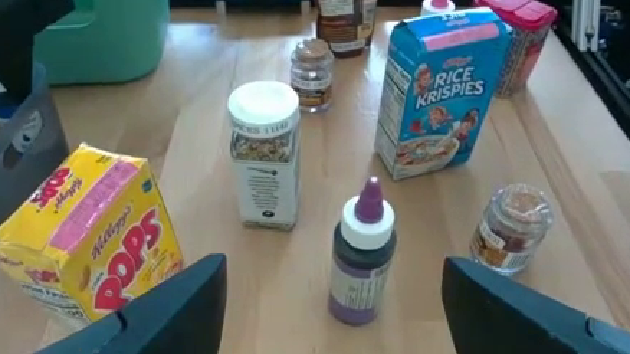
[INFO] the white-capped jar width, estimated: 0.044 m
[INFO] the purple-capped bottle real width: 0.032 m
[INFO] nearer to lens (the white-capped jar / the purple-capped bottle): the purple-capped bottle
